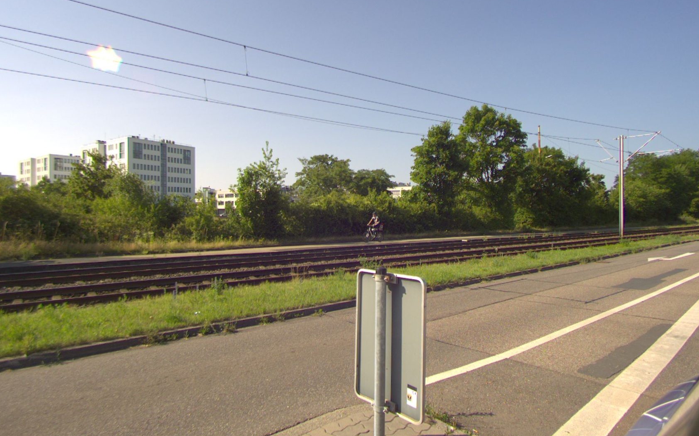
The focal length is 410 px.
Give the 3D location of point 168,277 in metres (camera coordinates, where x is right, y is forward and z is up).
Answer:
(-5.13, 11.40, -1.63)

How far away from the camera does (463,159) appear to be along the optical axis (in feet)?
112

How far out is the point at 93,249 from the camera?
18080 millimetres

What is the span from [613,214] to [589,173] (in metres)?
10.2

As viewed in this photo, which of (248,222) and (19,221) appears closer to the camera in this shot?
(19,221)

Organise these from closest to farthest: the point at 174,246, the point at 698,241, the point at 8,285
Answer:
the point at 8,285 → the point at 174,246 → the point at 698,241

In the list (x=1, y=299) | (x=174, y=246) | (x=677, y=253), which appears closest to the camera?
(x=1, y=299)

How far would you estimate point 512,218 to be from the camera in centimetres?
4168

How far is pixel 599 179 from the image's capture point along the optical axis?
186ft

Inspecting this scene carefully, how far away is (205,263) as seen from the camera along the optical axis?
14.5 metres

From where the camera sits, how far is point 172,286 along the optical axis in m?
10.2

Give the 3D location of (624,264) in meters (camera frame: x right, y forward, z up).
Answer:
(8.65, 13.50, -1.41)

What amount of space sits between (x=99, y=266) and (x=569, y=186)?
50087 mm

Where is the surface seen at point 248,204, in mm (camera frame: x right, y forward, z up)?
(-5950, 23919, 783)

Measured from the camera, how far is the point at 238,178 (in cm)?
2383

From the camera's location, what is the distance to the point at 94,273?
1228 centimetres

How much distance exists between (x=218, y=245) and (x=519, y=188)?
112ft

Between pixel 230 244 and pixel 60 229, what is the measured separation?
8.04 metres

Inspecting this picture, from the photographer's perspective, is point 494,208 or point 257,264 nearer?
point 257,264

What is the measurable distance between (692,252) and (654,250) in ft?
5.79

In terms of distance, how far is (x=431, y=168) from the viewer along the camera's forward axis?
33.7 metres

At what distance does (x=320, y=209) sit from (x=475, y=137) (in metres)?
22.1
